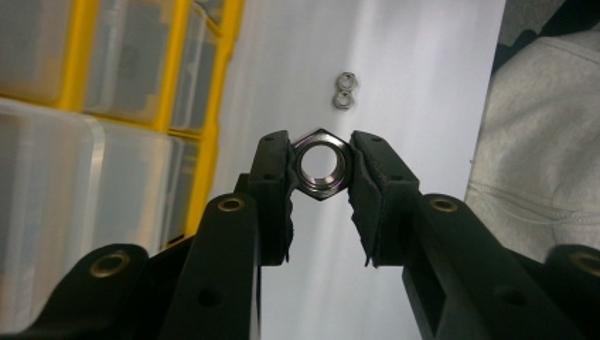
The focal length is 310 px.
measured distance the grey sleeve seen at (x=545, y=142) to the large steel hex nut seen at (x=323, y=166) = 9.8 inches
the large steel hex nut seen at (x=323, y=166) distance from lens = 14.2 inches
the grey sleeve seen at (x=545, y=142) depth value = 13.3 inches
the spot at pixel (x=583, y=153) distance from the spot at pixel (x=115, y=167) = 17.0 inches
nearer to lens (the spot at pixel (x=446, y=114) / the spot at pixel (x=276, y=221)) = the spot at pixel (x=276, y=221)
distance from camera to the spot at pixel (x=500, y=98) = 14.9 inches
